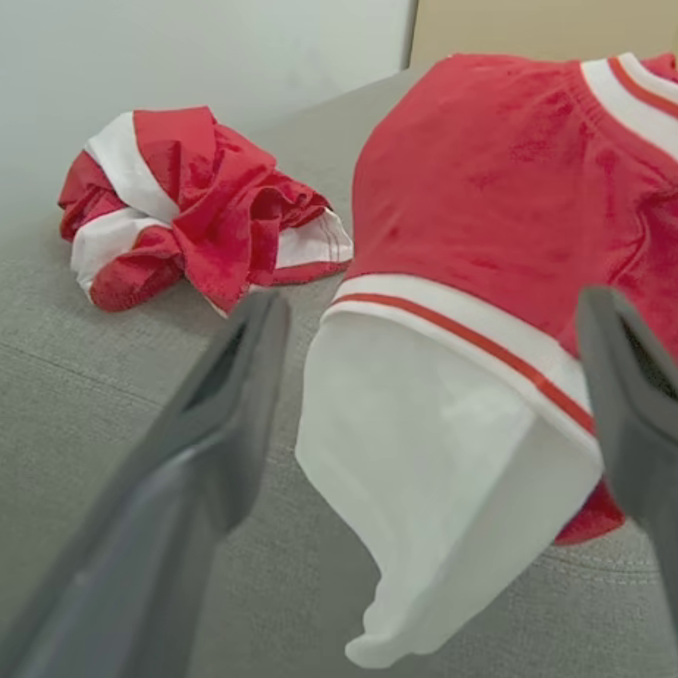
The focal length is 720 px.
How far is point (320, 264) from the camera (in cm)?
47.3
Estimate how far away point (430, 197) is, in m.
0.24
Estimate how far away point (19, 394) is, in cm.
41.2
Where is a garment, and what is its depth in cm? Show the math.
Position in the image: (182, 209)
Edge pixels: (63, 217), (326, 203)
Size in the image = √((326 − 63)² + (217 − 203)²) = 263 px
True size ≈ 17.0 cm
Distance = focal length × true size ÷ size in the image = 720 × 17.0 ÷ 263 = 46.5 cm
